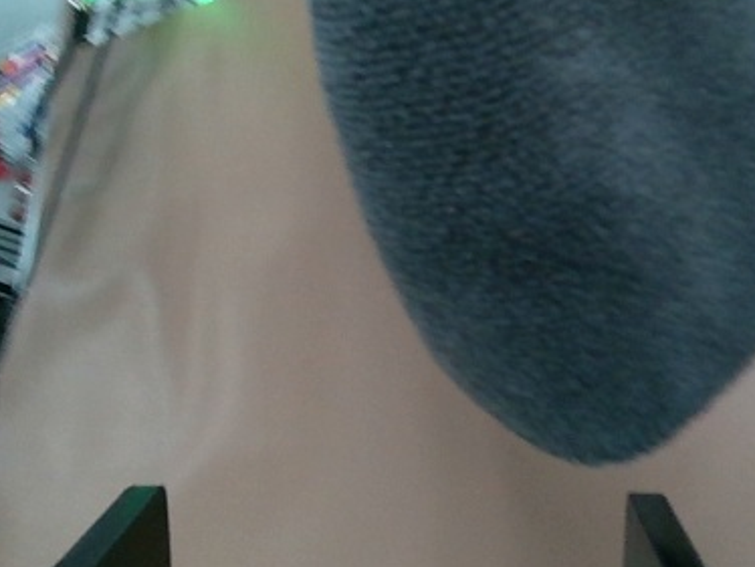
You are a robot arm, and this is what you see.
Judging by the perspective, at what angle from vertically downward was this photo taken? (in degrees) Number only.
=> 34
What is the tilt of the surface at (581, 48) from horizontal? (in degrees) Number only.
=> 65
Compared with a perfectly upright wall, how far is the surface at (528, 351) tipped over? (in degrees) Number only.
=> 39
